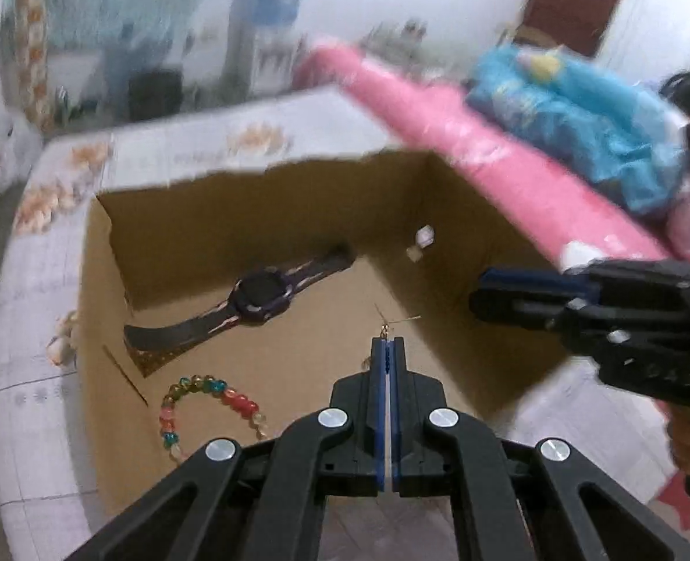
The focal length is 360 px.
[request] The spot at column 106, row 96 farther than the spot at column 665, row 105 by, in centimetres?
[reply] 90.0 cm
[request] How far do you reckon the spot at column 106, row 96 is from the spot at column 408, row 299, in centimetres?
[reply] 196.7 cm
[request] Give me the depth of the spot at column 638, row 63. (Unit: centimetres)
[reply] 153.7 cm
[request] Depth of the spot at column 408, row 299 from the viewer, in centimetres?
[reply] 33.1 cm
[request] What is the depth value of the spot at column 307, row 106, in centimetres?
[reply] 57.3 cm
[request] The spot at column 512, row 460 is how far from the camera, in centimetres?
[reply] 6.8 cm
